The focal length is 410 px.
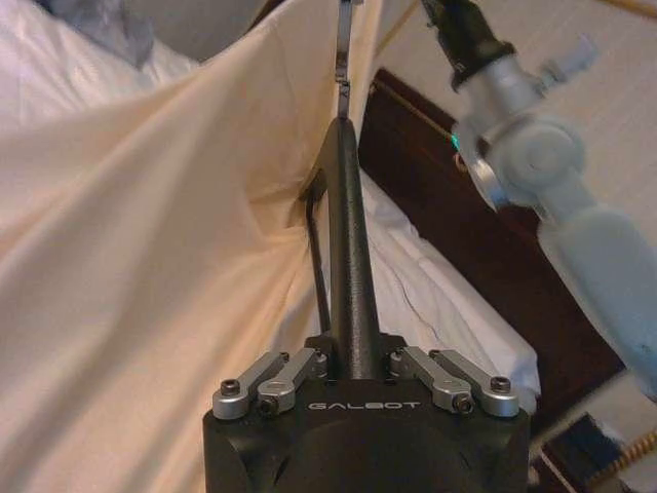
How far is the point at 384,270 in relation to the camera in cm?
101.8

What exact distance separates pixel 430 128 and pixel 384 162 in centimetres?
30.8

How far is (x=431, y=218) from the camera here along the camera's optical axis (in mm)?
2033

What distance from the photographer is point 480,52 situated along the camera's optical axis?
1.312ft

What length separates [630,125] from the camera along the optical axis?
1.63m

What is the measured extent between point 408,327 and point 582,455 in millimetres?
809

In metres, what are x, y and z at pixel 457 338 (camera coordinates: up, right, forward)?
(-0.209, 0.309, 0.971)

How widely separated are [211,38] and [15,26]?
3193 millimetres

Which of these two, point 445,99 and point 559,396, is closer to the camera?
point 559,396

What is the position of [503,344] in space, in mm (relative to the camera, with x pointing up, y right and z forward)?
(-301, 564, 1300)

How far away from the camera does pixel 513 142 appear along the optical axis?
389 mm

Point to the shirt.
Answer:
(134, 258)

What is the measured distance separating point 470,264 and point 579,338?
1.720 feet

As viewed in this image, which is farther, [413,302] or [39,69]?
[413,302]

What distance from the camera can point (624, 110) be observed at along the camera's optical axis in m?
1.66

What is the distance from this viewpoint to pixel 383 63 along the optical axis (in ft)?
8.22

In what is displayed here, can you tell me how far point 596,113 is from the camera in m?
1.71

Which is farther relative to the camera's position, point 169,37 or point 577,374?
point 169,37
